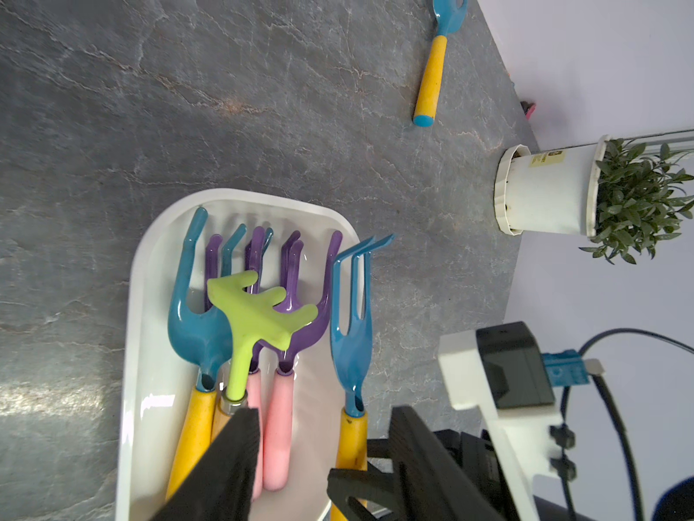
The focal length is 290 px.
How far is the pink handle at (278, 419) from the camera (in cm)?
24.0
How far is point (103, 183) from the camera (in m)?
0.18
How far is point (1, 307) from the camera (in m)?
0.16
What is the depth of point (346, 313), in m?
0.19
